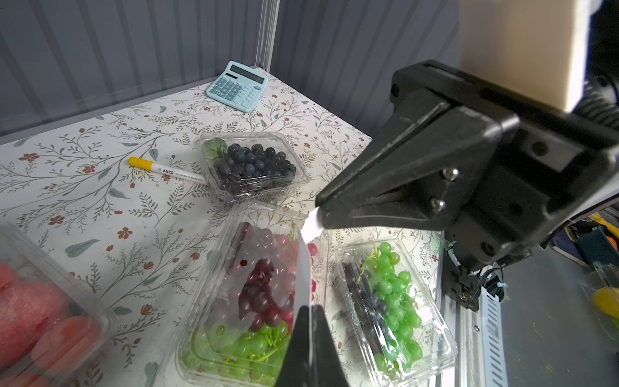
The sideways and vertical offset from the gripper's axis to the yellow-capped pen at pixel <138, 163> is 11.4 inches left and 1.4 inches down.
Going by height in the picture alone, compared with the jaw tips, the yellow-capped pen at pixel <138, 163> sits higher.
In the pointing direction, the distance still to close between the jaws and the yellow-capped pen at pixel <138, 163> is 11.4 inches.
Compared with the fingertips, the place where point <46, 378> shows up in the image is lower.
